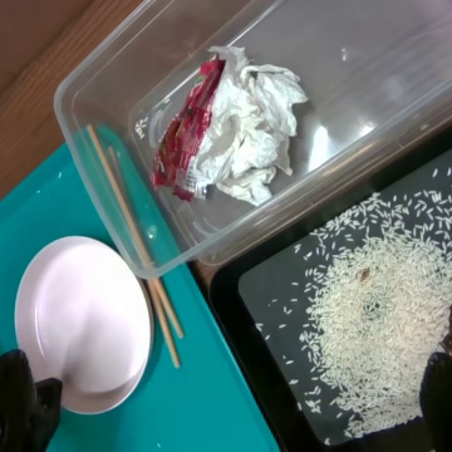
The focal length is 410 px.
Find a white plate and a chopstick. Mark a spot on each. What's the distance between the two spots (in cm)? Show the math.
White plate: at (84, 318), depth ~ 44.8 cm
Chopstick: at (162, 308), depth ~ 40.9 cm
Gap in the image plane ~ 9.4 cm
Depth gap = 44.8 - 40.9 = 3.9 cm
Distance = sqrt(gap in the image plane**2 + depth gap**2) = sqrt(9.4**2 + 3.9**2) = 10.2 cm
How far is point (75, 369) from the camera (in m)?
0.45
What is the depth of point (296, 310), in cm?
35.5
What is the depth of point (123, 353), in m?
0.42
